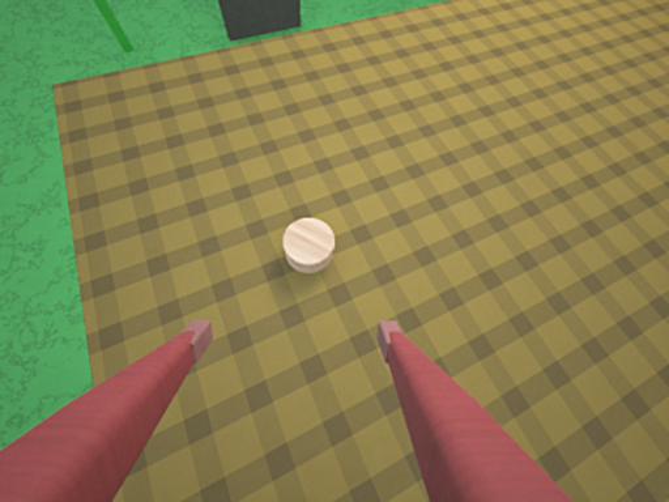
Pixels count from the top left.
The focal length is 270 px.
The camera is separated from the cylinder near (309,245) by 227 mm.
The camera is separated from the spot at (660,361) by 231 mm.
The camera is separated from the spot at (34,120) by 1358 mm.
